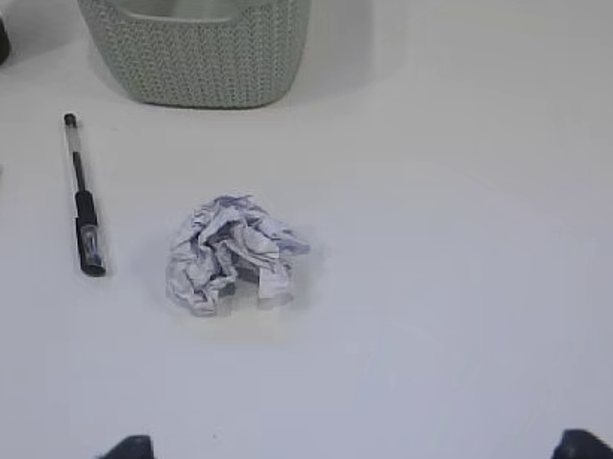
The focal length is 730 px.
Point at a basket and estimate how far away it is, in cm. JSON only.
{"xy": [196, 39], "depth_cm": 46.5}
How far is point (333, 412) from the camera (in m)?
0.374
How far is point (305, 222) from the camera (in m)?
0.457
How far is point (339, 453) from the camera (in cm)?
36.0
